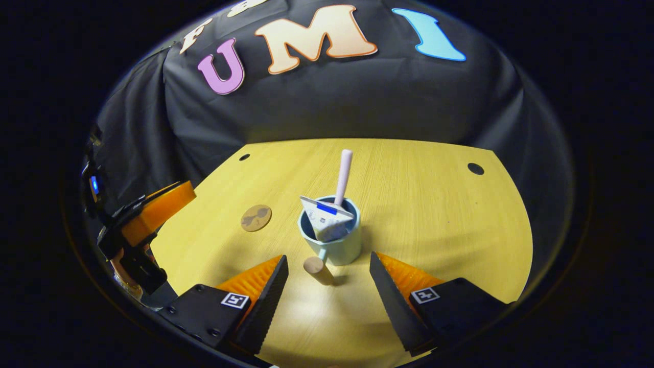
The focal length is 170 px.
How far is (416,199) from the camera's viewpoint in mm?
310

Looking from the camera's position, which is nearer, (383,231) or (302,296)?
(302,296)

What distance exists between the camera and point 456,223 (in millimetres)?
235

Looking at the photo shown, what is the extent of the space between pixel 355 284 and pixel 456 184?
331 millimetres

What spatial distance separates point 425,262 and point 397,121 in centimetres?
45.1

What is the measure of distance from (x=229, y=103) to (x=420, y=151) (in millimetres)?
719

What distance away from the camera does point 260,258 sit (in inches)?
10.79

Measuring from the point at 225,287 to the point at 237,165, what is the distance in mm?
632

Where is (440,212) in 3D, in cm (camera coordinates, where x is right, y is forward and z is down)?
(22.1, 26.6, 5.5)

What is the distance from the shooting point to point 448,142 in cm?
43.2

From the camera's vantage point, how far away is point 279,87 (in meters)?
0.44

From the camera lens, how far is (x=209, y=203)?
44.3 centimetres

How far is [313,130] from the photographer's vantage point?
1.855ft

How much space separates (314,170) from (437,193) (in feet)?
1.07

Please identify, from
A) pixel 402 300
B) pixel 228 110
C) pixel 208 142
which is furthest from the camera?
pixel 208 142

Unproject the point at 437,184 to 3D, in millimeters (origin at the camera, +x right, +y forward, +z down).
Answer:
(254, 321, -10)

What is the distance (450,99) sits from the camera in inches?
12.50

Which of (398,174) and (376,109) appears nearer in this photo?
(398,174)

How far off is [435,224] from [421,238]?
0.04 m

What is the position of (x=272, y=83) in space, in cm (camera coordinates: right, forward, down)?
(-18.9, 42.9, -40.5)

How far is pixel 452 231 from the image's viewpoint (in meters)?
0.23

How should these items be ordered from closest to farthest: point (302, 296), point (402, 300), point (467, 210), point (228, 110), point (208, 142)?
point (402, 300)
point (302, 296)
point (467, 210)
point (228, 110)
point (208, 142)

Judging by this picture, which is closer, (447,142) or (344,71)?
(344,71)
